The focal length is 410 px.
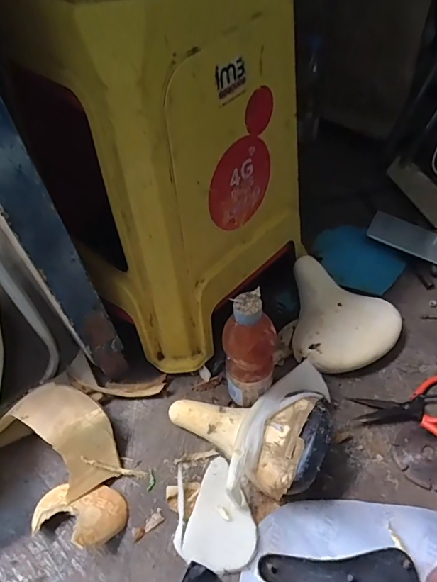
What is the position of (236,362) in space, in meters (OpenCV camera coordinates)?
(0.022, 0.092, 0.515)

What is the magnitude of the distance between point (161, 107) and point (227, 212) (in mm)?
173

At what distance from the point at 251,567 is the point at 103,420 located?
0.273 meters

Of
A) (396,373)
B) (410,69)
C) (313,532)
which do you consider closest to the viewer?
(313,532)

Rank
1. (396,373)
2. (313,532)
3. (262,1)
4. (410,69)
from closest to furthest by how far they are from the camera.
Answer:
(262,1)
(313,532)
(396,373)
(410,69)

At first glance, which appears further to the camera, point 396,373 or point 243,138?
point 396,373

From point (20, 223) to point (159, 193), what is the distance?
150 mm

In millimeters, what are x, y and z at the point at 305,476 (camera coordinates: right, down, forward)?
(105, 226, 483)

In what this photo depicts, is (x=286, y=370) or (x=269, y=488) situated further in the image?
(x=286, y=370)

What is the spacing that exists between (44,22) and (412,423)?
65.6cm

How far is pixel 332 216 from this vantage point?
91.4cm

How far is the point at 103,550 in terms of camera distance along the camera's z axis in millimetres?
502

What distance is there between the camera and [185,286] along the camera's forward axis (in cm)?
56.9

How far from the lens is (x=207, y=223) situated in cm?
54.2

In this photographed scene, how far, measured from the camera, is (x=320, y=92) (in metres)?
0.945

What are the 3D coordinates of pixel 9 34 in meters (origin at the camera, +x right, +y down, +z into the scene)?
(-0.219, -0.264, 0.458)

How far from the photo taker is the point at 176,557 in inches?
19.52

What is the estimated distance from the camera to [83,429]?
1.796ft

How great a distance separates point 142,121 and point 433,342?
56.3 centimetres

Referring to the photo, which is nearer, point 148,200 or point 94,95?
point 94,95

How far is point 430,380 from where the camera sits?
645 millimetres

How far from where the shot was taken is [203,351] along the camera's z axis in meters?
0.660

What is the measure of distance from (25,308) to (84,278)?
5.48 inches
